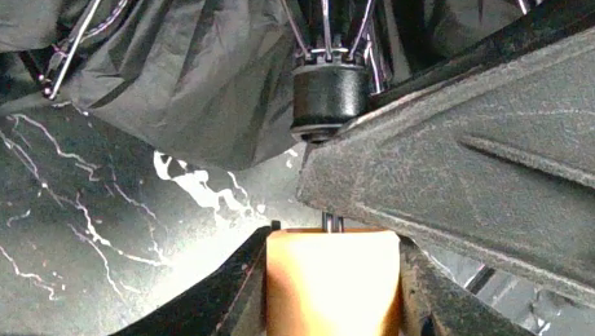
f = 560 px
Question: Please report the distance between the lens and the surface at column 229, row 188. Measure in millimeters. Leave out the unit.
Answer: 362

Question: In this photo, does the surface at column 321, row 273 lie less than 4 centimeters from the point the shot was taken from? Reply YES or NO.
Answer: NO.

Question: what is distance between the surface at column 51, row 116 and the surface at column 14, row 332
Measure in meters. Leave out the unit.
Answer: 0.123

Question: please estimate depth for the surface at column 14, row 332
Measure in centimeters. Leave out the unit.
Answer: 31.8

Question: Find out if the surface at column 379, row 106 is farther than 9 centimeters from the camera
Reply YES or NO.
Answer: YES.

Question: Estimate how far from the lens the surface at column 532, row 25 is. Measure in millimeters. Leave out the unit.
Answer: 117

